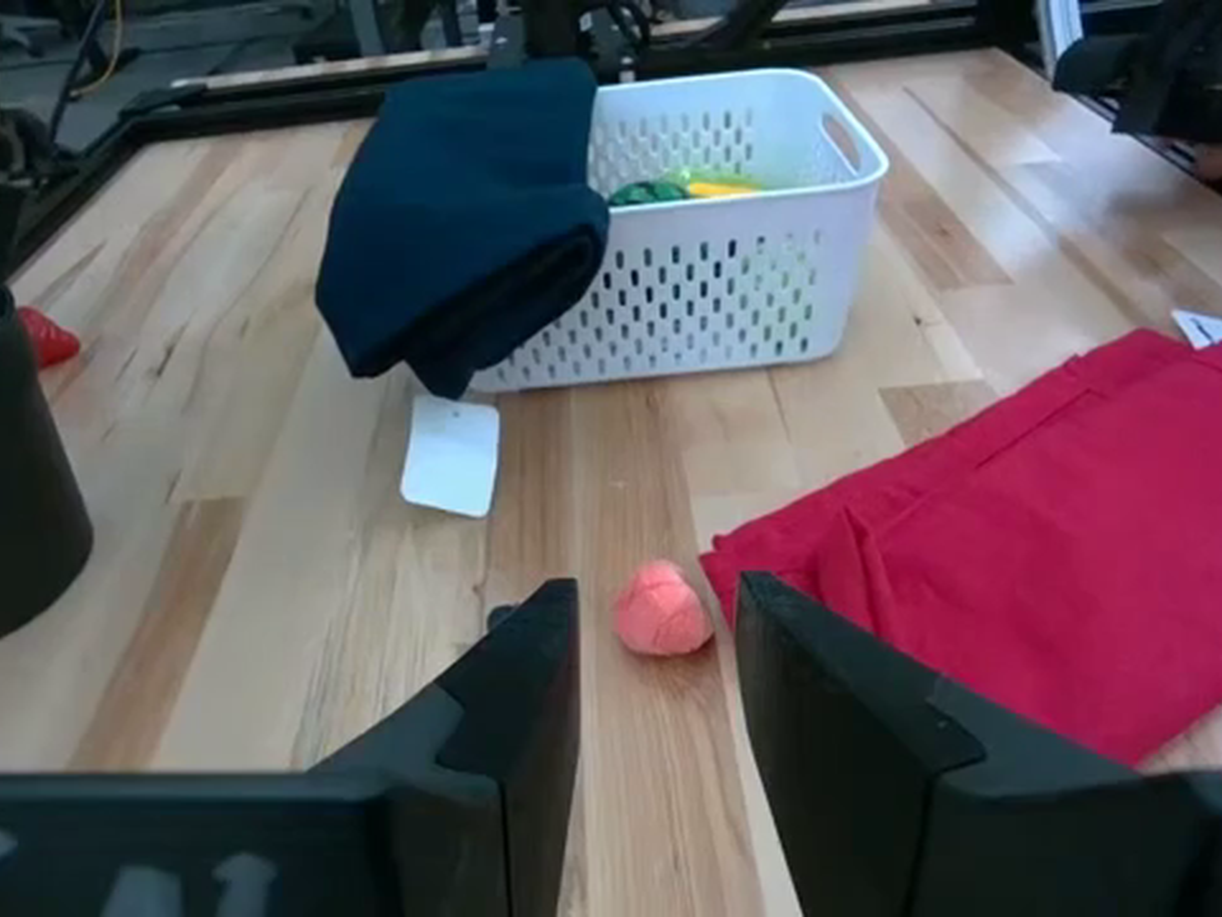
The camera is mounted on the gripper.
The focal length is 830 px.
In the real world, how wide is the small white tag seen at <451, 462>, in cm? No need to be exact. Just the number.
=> 3
